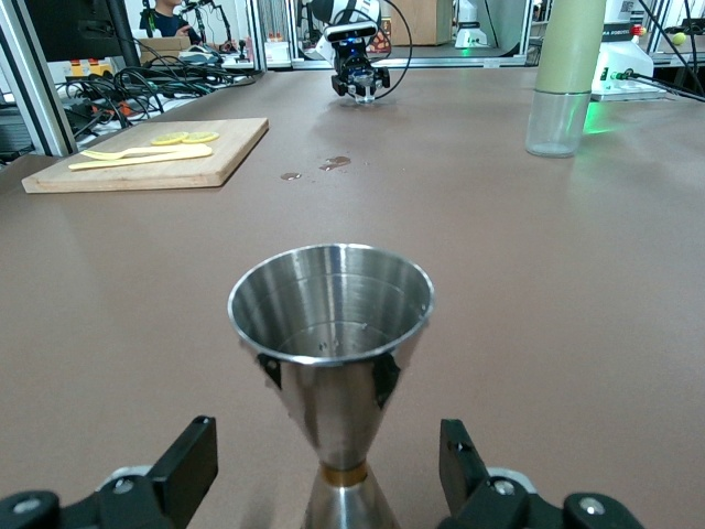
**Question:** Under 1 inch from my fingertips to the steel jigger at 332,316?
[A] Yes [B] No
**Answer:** B

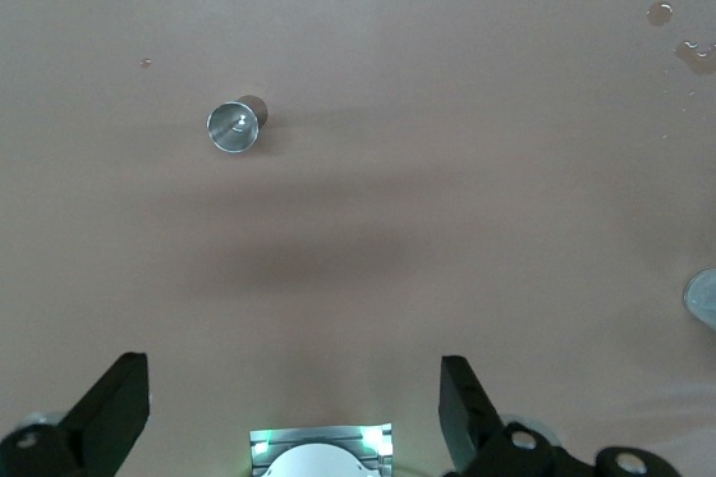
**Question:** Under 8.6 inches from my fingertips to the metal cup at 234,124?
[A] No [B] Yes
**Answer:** A

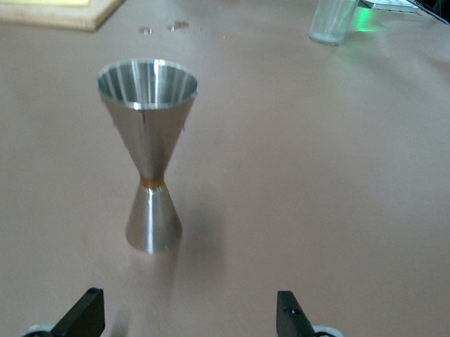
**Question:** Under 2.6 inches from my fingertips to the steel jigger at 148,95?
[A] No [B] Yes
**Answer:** A

